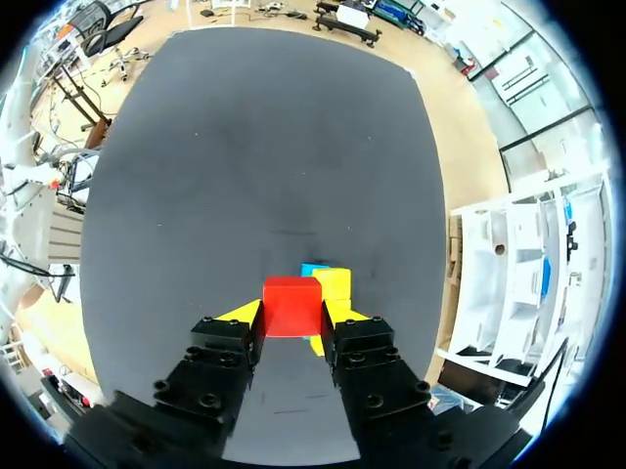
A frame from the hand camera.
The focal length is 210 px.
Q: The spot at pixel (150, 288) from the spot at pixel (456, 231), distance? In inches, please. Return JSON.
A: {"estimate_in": 66.7}
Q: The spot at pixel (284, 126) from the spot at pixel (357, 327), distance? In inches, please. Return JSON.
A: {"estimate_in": 11.7}
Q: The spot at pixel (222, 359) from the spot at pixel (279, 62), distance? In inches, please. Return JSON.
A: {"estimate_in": 17.7}
